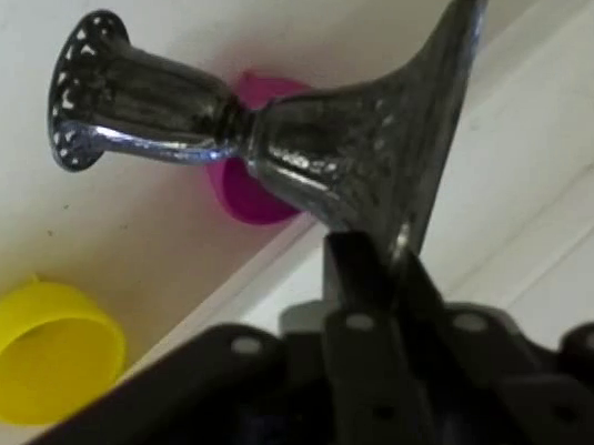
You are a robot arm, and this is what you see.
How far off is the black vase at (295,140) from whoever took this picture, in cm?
Approx. 17.8 centimetres.
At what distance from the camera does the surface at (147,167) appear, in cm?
Approx. 32.7 centimetres.
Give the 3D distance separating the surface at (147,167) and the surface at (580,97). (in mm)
Approx. 173 millimetres.
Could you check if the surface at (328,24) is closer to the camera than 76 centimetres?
Yep.
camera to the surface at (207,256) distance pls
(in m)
Approx. 0.374 metres.
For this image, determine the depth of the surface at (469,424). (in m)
Approx. 0.115 metres.
